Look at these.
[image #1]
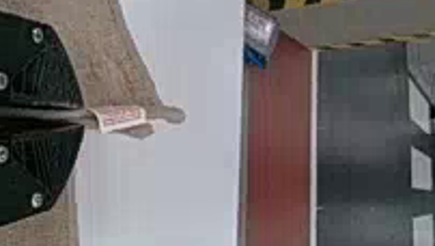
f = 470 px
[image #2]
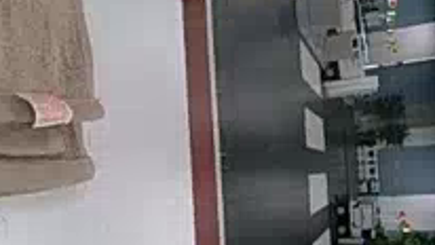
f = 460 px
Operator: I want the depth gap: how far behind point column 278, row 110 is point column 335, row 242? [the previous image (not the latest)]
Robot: 0.71 m.
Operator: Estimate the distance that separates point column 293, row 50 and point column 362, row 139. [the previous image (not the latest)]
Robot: 1.62 m.
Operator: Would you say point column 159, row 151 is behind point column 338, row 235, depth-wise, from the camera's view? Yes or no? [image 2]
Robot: No.
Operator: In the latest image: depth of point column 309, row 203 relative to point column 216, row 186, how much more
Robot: 3.21 m.
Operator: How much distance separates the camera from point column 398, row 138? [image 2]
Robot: 14.39 m.
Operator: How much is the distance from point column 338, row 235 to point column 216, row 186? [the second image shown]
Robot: 6.48 m.
